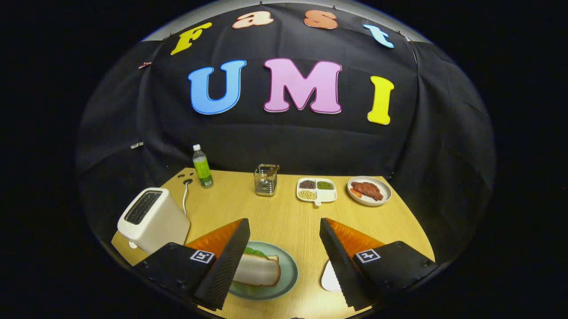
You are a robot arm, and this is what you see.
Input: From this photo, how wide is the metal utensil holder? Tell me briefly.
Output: Probably around 8.5 cm.
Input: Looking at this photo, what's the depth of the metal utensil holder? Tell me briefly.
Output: Looks like 52.7 cm.
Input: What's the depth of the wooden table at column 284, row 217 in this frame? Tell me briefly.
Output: Estimated at 44.5 cm.
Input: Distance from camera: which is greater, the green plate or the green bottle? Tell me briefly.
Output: The green bottle, it's more distant.
